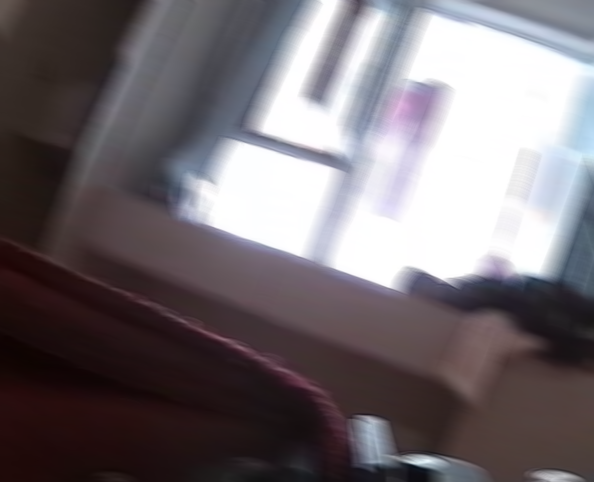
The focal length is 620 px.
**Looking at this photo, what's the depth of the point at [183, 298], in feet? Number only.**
7.8

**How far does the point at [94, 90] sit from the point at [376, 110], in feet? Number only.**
4.0

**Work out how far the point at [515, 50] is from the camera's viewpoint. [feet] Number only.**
9.0

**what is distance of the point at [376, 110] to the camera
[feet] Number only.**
8.9

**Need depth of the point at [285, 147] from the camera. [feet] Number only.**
9.0

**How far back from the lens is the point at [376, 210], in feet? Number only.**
8.9

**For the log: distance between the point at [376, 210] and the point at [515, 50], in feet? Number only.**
3.4

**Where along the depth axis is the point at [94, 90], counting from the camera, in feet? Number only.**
8.1

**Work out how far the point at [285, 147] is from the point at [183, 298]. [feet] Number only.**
2.7

